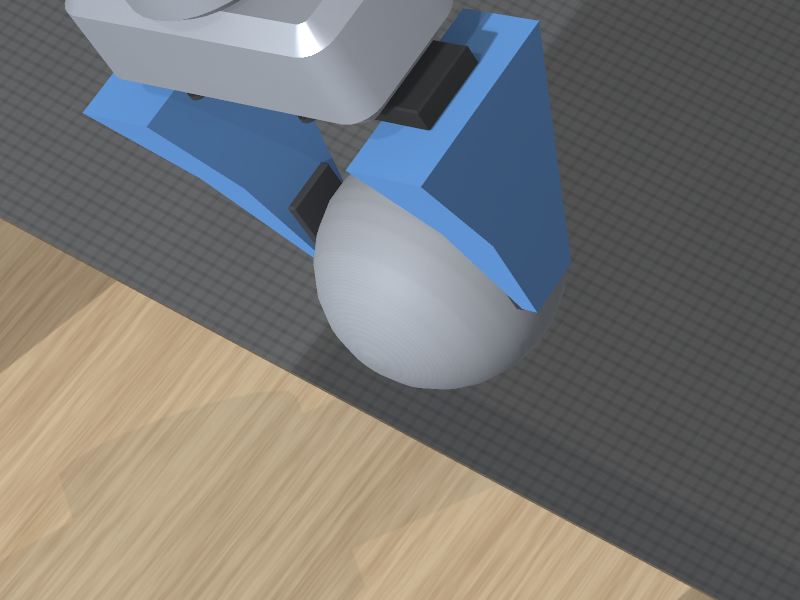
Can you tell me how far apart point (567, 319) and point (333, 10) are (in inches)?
56.69

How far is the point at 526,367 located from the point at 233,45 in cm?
140.4

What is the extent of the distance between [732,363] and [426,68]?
141.7 cm

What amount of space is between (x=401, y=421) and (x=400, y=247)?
1.317m

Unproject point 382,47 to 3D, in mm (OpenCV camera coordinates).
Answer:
(-3, -50, 659)

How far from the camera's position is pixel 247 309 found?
81.71 inches

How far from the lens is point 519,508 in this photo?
1.112m

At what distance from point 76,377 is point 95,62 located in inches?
42.40

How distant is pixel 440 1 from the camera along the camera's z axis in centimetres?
66.9

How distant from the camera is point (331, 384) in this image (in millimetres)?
2044

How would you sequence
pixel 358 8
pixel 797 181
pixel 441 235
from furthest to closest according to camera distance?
pixel 797 181, pixel 441 235, pixel 358 8

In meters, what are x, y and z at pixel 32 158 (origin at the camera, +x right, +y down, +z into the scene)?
(-0.237, -0.091, 2.139)

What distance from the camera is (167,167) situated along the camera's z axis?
2.141 meters

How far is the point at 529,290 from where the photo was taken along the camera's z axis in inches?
27.90

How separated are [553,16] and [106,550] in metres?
1.195

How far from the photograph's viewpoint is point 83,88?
7.143 feet

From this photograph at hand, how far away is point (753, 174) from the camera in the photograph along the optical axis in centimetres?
216.4

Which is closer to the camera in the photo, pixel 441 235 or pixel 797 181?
pixel 441 235

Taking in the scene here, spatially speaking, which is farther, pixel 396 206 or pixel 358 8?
pixel 396 206

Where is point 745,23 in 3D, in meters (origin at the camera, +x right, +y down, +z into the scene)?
(0.234, -0.187, 2.244)

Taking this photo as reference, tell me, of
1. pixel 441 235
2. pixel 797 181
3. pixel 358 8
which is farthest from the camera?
pixel 797 181

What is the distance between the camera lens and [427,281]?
0.715 m
